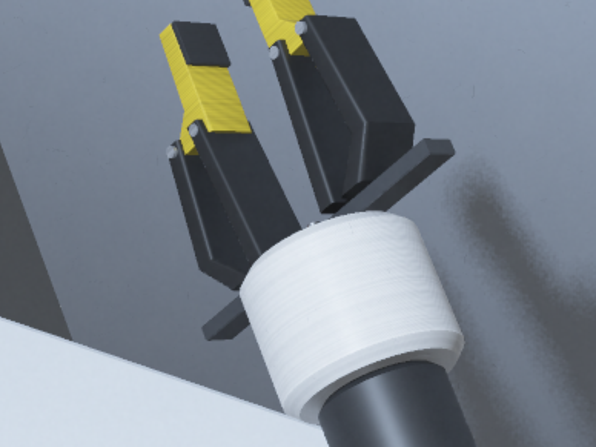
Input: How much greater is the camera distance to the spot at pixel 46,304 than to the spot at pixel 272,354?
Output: Roughly 1123mm farther from the camera.
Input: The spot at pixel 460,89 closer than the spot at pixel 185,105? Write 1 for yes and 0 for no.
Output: 0
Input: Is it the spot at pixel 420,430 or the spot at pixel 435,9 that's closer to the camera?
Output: Pretty sure it's the spot at pixel 420,430.
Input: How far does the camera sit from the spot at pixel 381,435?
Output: The spot at pixel 381,435 sits about 680mm away.
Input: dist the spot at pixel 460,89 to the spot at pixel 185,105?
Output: Roughly 335mm.
